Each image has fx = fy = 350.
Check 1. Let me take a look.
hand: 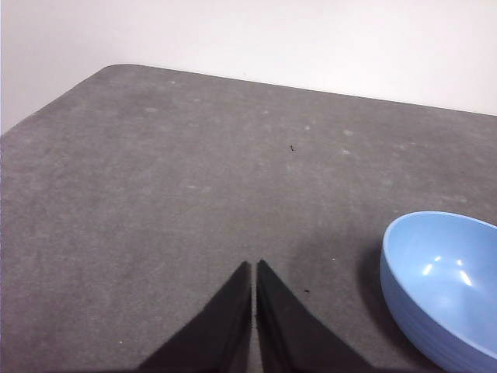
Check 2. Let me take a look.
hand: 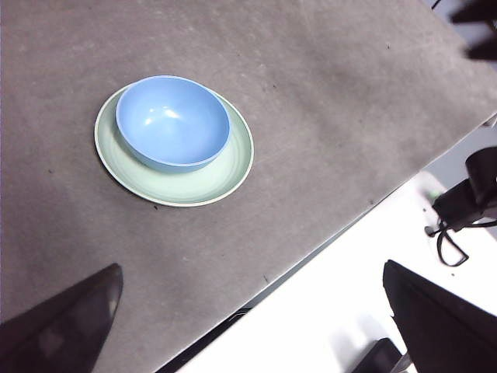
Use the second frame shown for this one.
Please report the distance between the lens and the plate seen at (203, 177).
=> roughly 457 mm
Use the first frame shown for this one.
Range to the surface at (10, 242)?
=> roughly 274 mm
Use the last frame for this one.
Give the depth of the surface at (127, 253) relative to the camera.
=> roughly 386 mm
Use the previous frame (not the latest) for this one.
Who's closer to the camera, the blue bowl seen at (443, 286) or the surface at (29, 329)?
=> the surface at (29, 329)
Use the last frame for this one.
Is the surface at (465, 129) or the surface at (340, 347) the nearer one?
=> the surface at (340, 347)
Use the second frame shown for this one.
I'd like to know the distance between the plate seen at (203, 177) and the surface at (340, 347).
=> roughly 264 mm
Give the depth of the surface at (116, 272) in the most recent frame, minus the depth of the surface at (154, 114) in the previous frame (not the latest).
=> -391 mm
